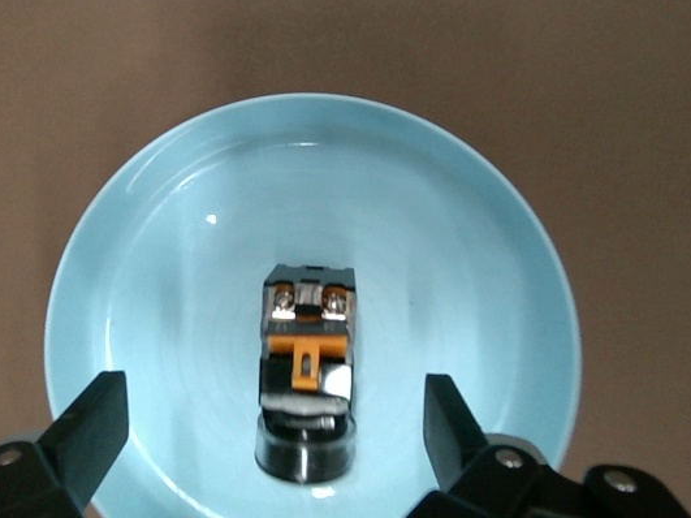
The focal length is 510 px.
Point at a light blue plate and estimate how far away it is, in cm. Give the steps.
Position in the image: (332, 180)
Opposite edges: (50, 305), (573, 305)
Apparent span = 573 - 50 = 523 px
Actual span ≈ 18.1 cm
Depth = focal length × actual span / apparent span = 510 × 18.1 / 523 = 17.7 cm
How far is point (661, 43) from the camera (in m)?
0.181
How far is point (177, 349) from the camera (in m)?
0.192
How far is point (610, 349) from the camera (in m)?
0.187
